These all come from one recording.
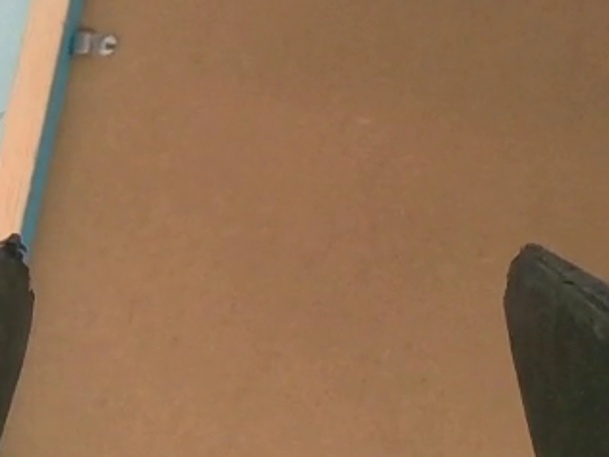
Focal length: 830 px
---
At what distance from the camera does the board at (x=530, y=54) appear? approximately 267 millimeters
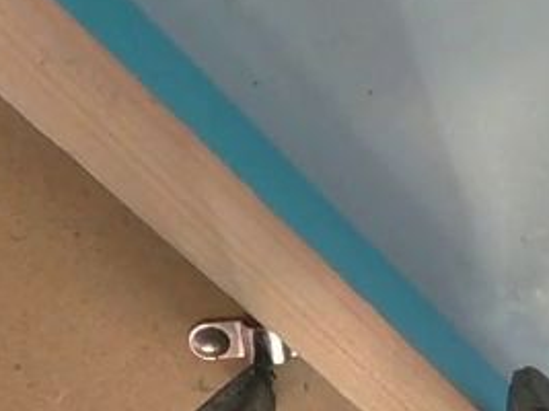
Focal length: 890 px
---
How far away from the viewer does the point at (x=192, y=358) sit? approximately 157 millimeters
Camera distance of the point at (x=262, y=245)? approximately 131 millimeters
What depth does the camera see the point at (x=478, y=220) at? approximately 146 millimeters
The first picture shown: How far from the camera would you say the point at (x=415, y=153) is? approximately 269 millimeters
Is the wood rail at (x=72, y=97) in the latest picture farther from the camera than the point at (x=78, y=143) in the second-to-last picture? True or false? false
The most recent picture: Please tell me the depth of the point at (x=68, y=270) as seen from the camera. approximately 149 millimeters
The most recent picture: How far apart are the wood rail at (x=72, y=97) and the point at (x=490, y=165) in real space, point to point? approximately 64 millimeters
